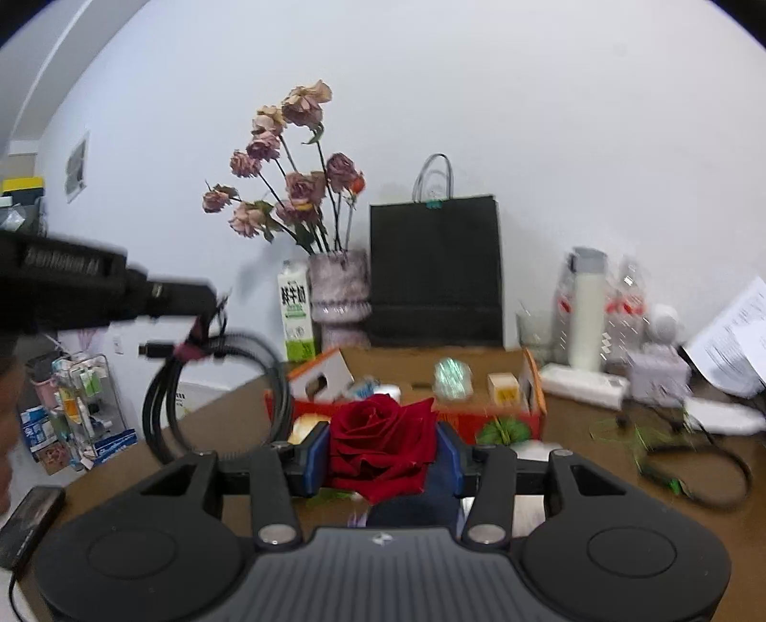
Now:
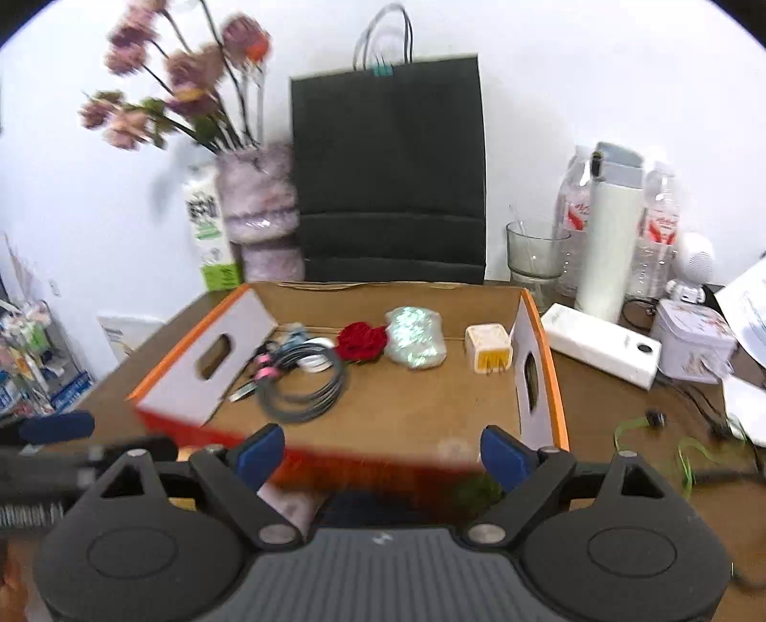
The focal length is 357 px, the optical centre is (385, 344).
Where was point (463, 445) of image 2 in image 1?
hidden
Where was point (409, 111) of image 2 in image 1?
[450, 234]
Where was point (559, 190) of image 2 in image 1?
[555, 287]
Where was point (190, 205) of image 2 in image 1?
[284, 290]
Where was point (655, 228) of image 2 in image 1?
[625, 303]
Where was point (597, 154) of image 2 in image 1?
[572, 255]
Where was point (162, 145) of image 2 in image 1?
[270, 239]
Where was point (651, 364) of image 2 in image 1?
[619, 392]
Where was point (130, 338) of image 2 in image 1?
[190, 402]
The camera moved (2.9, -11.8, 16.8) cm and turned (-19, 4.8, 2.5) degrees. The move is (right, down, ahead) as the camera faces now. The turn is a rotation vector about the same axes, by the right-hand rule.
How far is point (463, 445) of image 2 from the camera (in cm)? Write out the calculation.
Same point in image 1: hidden, so can't triangulate
Depth ≈ 27.9 cm
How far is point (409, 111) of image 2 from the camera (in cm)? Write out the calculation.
Same point in image 1: (450, 234)
Lens distortion: too large to triangulate
Depth ≈ 35.6 cm
